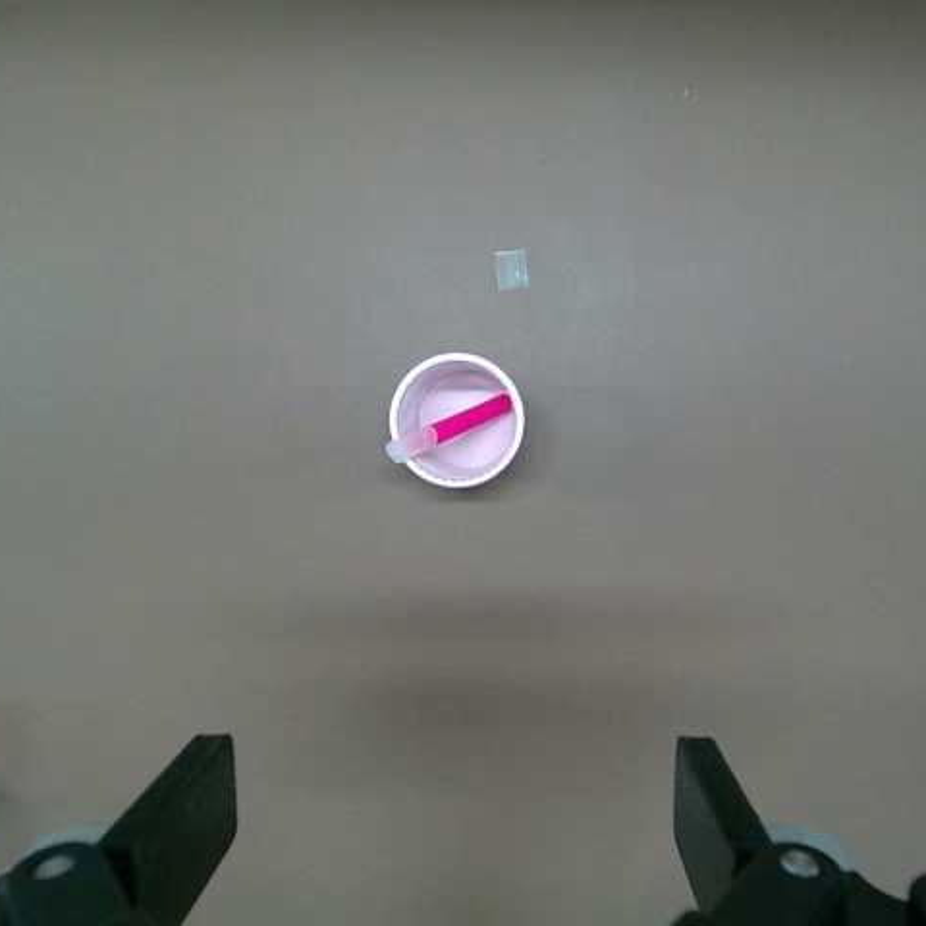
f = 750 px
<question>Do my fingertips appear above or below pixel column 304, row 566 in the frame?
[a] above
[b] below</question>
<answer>b</answer>
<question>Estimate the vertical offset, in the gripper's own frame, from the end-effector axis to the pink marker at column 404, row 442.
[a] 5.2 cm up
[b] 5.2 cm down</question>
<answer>a</answer>
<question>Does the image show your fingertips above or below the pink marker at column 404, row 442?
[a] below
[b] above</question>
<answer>a</answer>
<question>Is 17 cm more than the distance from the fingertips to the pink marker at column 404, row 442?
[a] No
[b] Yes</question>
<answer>a</answer>
